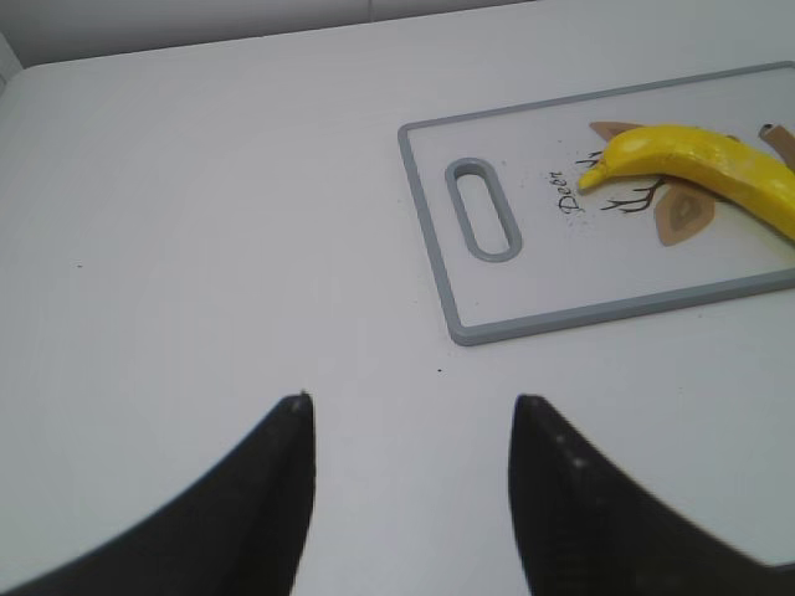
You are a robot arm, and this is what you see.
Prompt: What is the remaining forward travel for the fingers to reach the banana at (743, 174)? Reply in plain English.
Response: Measured along the approach axis, the fingertips are short of the banana at (743, 174) by 320 mm.

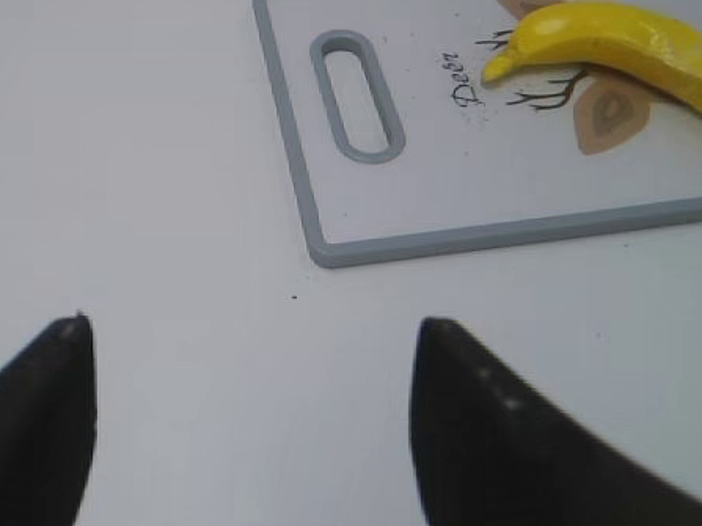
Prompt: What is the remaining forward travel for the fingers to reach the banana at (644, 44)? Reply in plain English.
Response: Measured along the approach axis, the fingertips are short of the banana at (644, 44) by 330 mm.

